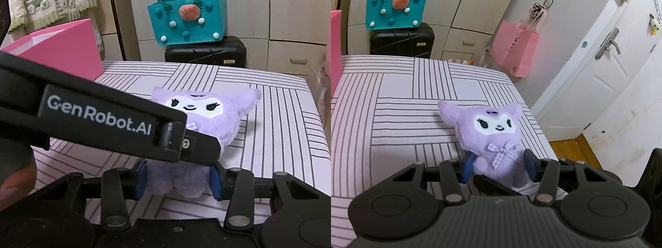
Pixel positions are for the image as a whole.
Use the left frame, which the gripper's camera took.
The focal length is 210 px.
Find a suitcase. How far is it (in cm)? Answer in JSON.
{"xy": [205, 54], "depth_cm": 81.0}
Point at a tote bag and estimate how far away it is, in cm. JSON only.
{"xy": [188, 18], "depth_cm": 74.5}
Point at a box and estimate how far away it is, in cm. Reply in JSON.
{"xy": [67, 51], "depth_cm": 27.2}
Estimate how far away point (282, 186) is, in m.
0.082
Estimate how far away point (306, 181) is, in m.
0.148
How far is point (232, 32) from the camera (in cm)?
93.5
